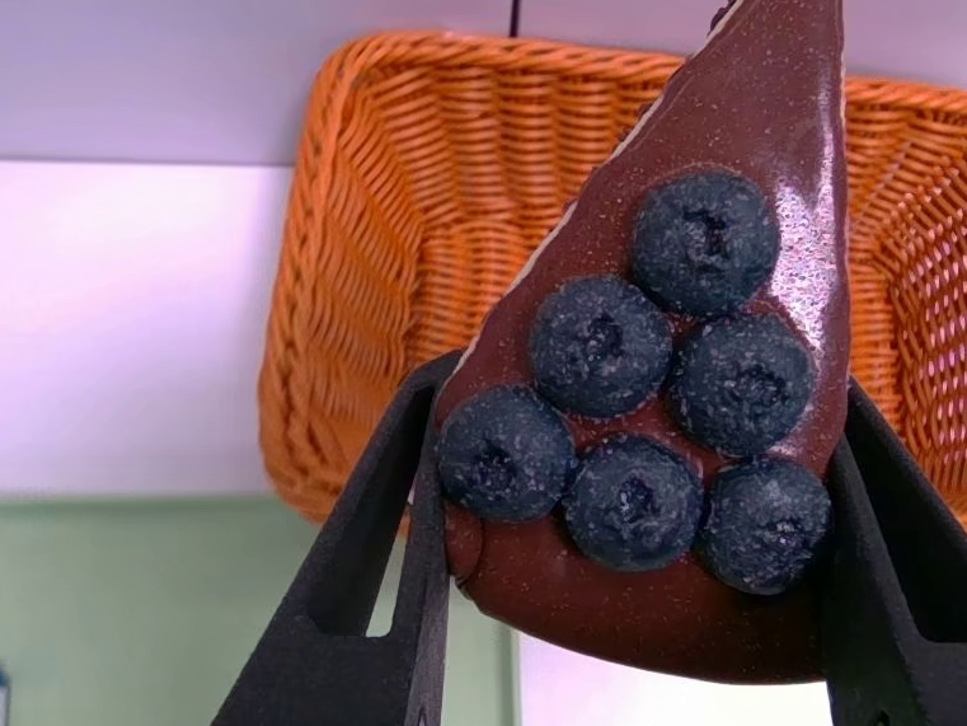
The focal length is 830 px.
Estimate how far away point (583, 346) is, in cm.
10.1
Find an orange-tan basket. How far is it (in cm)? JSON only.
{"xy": [465, 127], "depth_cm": 34.9}
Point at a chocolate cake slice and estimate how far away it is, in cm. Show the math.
Position in the image: (639, 413)
Endpoints: (508, 292), (847, 324)
Span in the image = √((847 − 508)² + (324 − 292)²) = 341 px
Real span ≈ 4.4 cm
Depth = focal length × real span ÷ span in the image = 830 × 4.4 ÷ 341 = 10.7 cm
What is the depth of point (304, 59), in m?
0.338
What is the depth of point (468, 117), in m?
0.345
